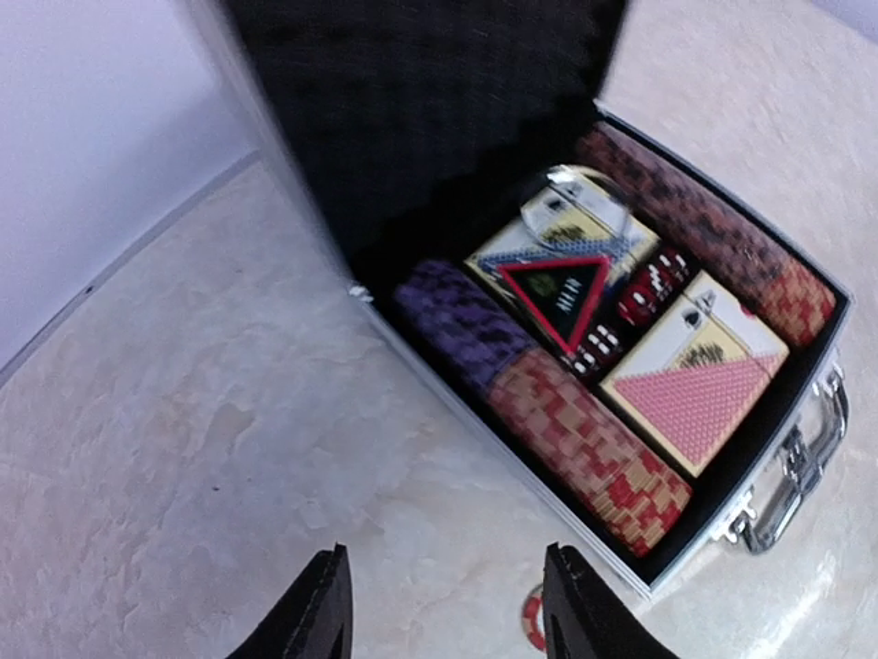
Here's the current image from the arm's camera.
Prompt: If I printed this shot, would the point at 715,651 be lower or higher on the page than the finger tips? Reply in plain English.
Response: In the shot, the point at 715,651 appears lower than the finger tips.

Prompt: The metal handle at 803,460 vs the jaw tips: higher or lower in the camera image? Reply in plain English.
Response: In the camera image, the metal handle at 803,460 appears higher than the jaw tips.

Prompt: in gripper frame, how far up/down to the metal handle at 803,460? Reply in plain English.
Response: It's 57 mm down in the gripper's frame.

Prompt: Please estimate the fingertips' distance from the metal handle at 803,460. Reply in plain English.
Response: Estimated at 208 mm.

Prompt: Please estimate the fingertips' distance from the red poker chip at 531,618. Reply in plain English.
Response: Estimated at 147 mm.

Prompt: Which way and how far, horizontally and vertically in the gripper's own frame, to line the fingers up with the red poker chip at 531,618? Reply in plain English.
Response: You'd move 43 mm right and 128 mm down.

